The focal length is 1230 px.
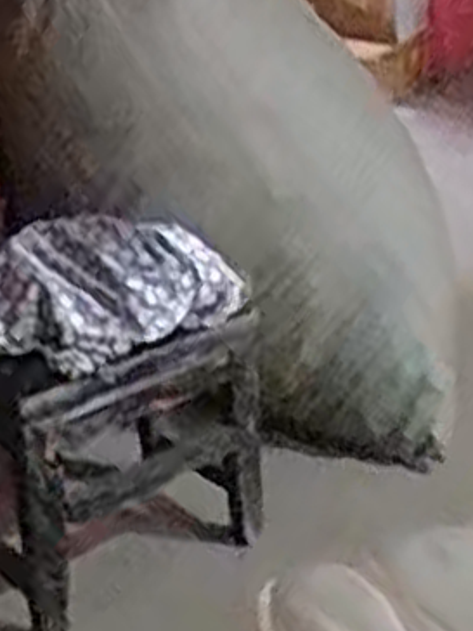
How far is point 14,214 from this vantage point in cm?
136.8

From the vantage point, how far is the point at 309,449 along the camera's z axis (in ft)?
4.85

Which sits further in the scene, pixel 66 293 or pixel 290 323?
pixel 290 323

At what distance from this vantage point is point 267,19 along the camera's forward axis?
1412 mm

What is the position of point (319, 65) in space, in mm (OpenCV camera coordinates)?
(101, -301, 1491)

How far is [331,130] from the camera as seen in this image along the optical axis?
4.901 feet

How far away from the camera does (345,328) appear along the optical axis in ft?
4.91

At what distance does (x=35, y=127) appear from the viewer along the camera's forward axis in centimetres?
133.0

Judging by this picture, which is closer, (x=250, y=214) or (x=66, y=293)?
(x=66, y=293)

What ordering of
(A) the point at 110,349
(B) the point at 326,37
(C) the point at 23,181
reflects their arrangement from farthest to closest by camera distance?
1. (B) the point at 326,37
2. (C) the point at 23,181
3. (A) the point at 110,349

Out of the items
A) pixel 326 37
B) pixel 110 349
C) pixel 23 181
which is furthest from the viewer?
pixel 326 37

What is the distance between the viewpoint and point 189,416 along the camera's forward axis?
4.534ft

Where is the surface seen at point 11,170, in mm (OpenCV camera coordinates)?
(-240, -155, 1361)

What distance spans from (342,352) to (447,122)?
59.00 inches

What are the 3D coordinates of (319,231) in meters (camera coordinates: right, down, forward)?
(0.100, -0.101, 1.479)

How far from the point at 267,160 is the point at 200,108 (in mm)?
132

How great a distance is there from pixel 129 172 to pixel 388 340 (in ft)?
1.30

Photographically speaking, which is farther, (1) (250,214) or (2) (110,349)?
(1) (250,214)

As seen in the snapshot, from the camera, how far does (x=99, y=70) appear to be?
50.49 inches

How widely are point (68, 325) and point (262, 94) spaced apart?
400mm

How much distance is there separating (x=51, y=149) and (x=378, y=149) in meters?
0.45

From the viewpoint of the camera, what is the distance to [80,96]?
4.274 ft

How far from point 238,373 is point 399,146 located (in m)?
0.47
